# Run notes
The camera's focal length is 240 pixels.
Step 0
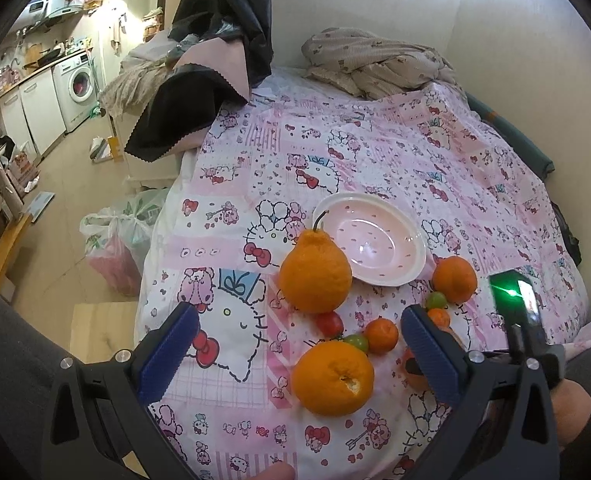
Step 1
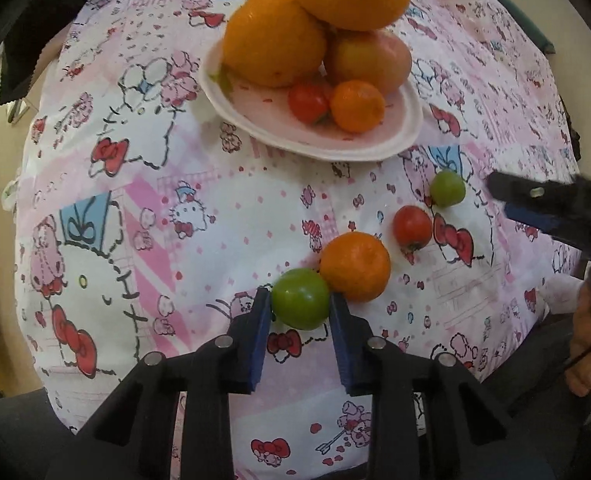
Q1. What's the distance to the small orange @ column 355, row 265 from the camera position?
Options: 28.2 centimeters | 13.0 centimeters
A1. 13.0 centimeters

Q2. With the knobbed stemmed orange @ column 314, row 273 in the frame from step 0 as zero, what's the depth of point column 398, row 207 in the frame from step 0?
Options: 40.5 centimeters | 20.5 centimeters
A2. 20.5 centimeters

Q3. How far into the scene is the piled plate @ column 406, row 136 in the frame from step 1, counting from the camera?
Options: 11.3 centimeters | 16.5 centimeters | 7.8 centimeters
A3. 16.5 centimeters

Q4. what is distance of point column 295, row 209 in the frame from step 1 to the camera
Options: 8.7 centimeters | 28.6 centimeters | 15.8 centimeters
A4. 15.8 centimeters

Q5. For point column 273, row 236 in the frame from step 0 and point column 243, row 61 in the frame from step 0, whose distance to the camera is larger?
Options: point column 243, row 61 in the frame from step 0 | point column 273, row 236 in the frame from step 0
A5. point column 243, row 61 in the frame from step 0

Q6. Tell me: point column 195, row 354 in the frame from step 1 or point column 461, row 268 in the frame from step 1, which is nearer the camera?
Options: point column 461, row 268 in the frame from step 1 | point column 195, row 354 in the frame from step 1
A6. point column 195, row 354 in the frame from step 1

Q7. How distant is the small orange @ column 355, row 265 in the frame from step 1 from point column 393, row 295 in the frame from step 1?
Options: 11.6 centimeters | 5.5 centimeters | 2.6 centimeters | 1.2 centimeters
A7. 5.5 centimeters

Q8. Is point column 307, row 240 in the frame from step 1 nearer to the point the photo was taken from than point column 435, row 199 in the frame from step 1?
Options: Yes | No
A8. Yes

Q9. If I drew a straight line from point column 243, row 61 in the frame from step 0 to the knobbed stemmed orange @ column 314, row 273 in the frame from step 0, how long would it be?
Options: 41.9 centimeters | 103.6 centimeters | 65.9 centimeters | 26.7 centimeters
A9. 65.9 centimeters

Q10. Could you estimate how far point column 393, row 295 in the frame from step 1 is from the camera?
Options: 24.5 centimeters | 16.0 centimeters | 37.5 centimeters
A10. 16.0 centimeters

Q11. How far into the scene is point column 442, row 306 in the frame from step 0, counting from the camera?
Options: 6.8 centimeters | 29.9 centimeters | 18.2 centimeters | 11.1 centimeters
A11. 29.9 centimeters

